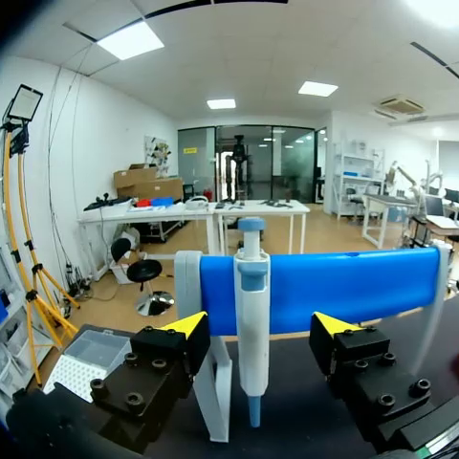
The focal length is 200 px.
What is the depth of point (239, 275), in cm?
13.0
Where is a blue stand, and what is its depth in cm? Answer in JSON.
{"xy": [363, 281], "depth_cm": 16.4}
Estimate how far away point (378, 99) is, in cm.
262.1
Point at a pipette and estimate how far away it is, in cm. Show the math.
Pixel: (251, 359)
Edge pixels: (236, 322), (269, 322)
Span in the image = 269 - 236 = 33 px
True span ~ 2.3 cm
Distance from the camera = focal length * true span / span in the image = 200 * 2.3 / 33 = 13.9 cm
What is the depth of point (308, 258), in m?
0.165
